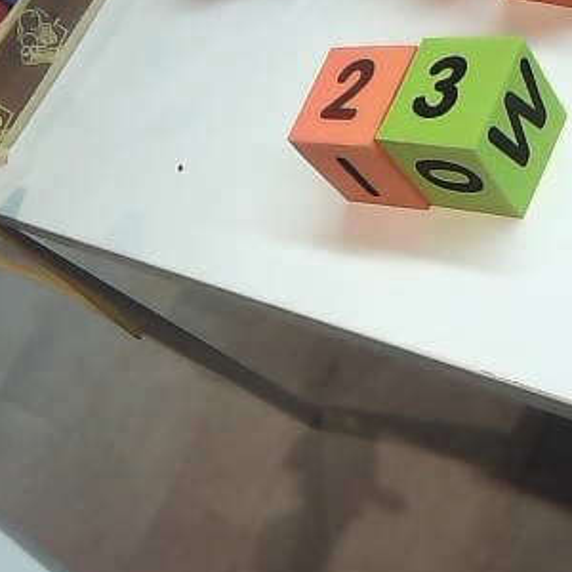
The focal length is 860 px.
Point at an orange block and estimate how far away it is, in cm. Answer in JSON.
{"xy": [357, 86], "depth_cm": 37.0}
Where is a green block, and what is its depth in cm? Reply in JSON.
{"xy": [471, 126], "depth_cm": 32.6}
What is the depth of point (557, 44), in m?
0.391
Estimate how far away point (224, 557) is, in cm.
135.6
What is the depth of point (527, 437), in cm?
117.4
